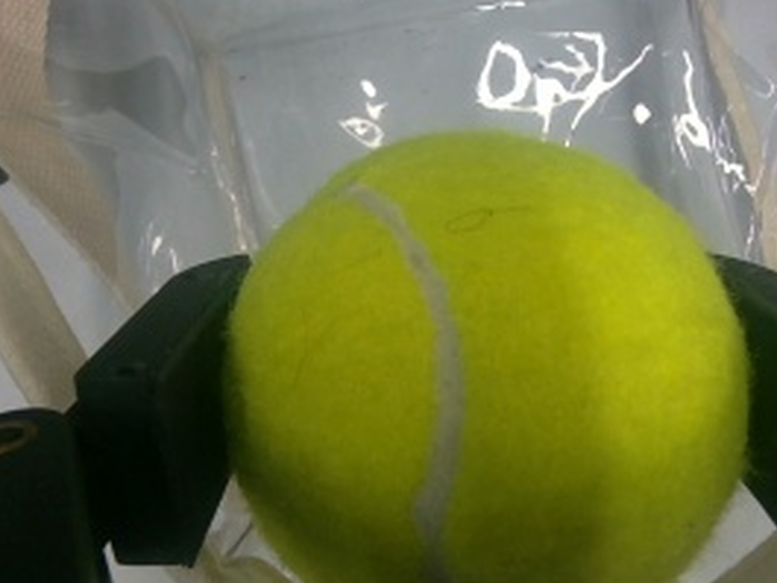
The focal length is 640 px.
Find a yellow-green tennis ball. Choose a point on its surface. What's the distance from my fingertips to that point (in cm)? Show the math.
Where the fingertips would meet: pixel (474, 347), depth ≈ 11.2 cm
Yellow-green tennis ball: pixel (488, 373), depth ≈ 6.7 cm
Forward = object depth − fingertip depth = 6.7 − 11.2 = -4.5 cm
Right of the fingertips ≈ -0.2 cm
Down from the fingertips ≈ 0.0 cm
Distance = √(forward² + right² + down²) = √((-4.5)² + (-0.2)² + 0.0²) = 4.5 cm
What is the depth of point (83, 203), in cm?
14.6
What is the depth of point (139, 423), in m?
0.070
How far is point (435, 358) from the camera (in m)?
0.068
